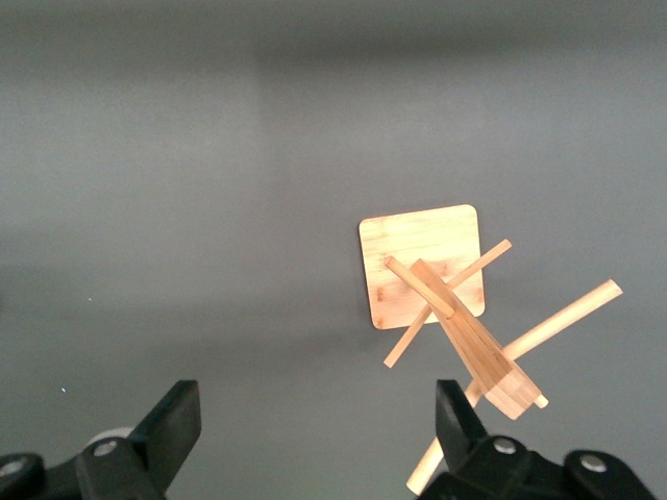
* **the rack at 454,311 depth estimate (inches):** 14
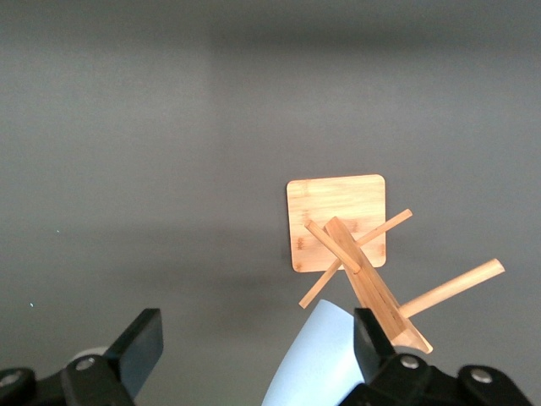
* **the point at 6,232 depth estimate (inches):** 23
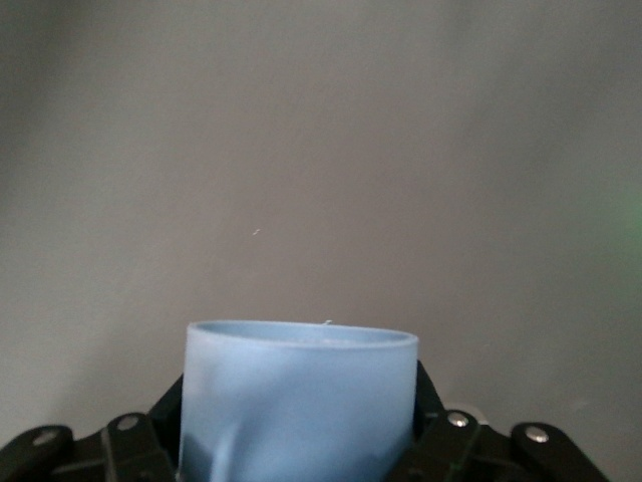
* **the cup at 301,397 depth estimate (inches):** 4
